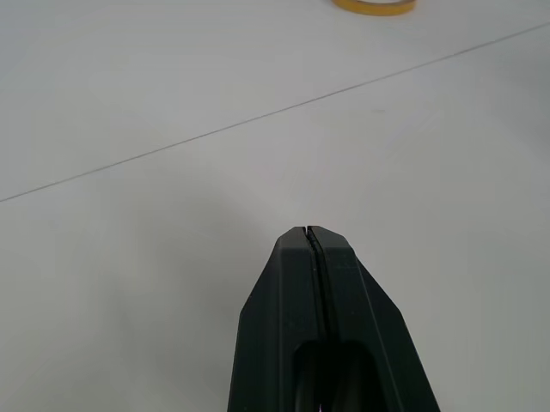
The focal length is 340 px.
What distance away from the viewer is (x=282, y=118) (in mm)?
261

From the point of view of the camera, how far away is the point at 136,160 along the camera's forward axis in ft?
0.75

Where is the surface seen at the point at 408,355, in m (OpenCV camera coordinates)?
(0.023, 0.026, 0.058)

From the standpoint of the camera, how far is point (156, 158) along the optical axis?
0.23m

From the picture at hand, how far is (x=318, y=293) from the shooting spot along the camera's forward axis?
6.6 cm

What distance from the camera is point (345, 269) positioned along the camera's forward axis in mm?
69

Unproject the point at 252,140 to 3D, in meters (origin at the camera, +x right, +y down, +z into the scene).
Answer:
(-0.017, -0.048, 0.243)

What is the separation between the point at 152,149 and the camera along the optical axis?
0.769ft

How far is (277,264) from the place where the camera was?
0.237ft

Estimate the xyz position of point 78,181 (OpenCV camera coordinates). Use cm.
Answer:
(-12.5, -1.6, 21.3)

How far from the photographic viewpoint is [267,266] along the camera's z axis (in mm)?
76

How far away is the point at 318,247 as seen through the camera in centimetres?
7.7
